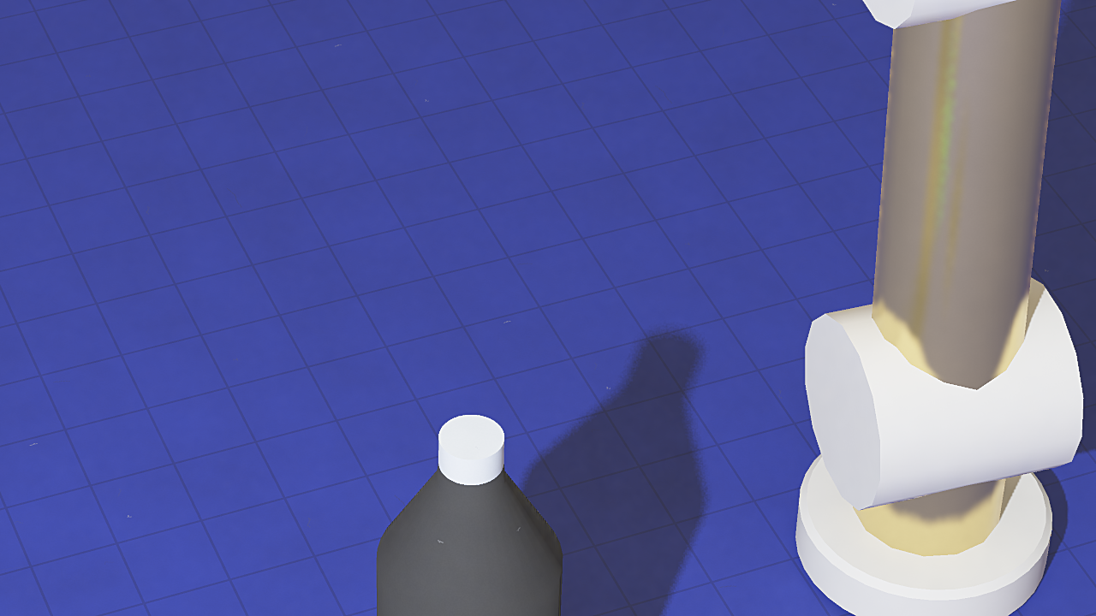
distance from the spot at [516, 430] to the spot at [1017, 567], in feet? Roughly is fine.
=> roughly 1 foot
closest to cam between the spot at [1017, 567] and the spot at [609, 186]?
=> the spot at [1017, 567]
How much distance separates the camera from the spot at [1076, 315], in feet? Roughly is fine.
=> roughly 7 feet
